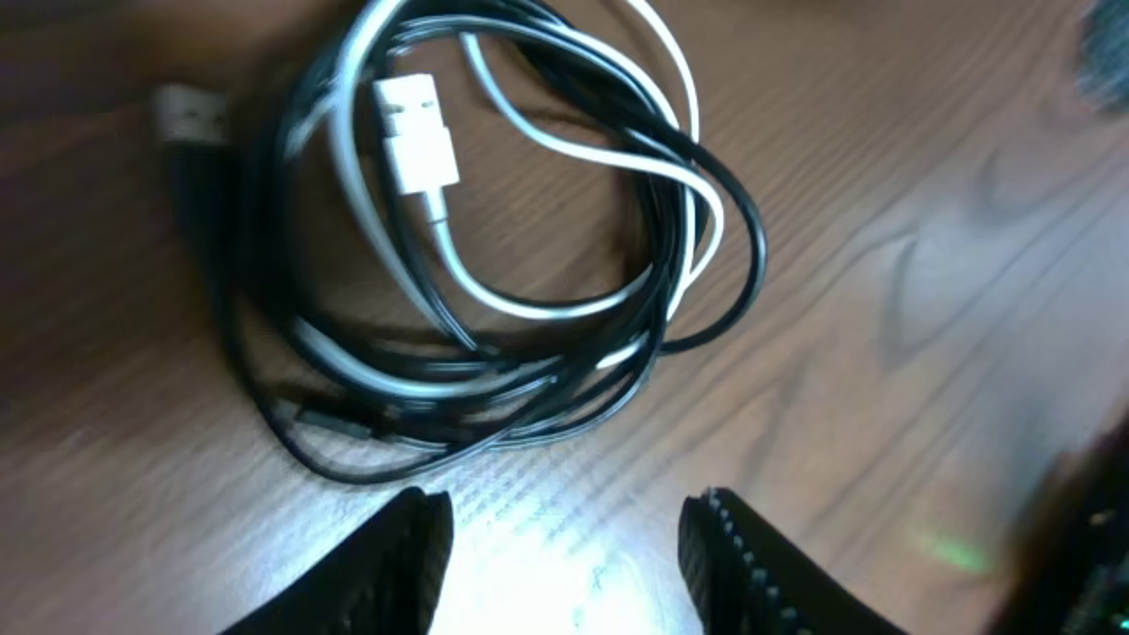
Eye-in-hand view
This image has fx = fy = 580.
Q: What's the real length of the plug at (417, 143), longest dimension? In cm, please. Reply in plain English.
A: Taking its longest dimension, the plug at (417, 143) measures about 2.9cm.
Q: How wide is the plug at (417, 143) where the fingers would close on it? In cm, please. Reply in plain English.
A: The plug at (417, 143) is approximately 1.7cm in width.
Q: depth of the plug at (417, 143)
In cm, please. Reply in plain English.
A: The plug at (417, 143) is at a depth of 15.0cm.
